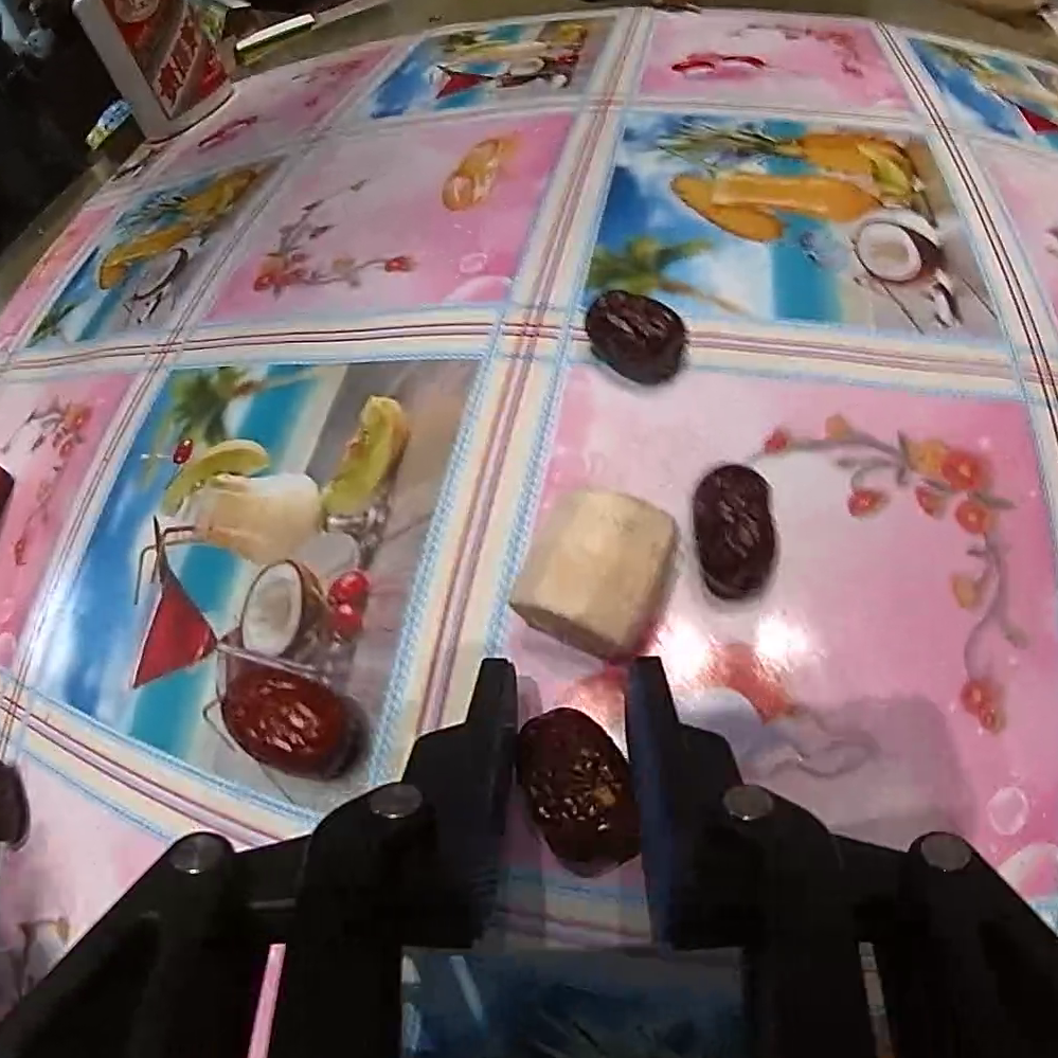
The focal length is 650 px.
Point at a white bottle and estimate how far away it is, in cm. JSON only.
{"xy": [146, 69], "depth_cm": 29.3}
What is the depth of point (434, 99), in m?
0.273
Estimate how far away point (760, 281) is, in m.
0.175
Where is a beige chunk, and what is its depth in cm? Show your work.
Location: (593, 580)
Edges: (531, 544), (663, 595)
Apparent size = √((663 - 531)² + (595 - 544)²) = 142 px
Physical size ≈ 2.6 cm
Distance from the camera = focal length × physical size / apparent size = 650 × 2.6 / 142 = 11.9 cm
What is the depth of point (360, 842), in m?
0.070
